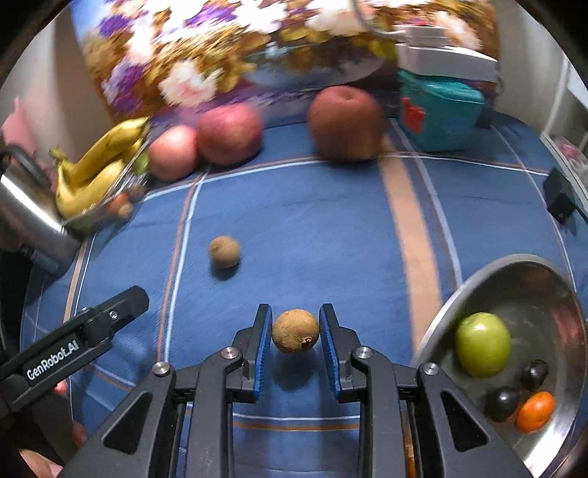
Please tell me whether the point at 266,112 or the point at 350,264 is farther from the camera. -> the point at 266,112
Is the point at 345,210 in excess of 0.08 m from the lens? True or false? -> true
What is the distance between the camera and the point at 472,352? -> 0.095 m
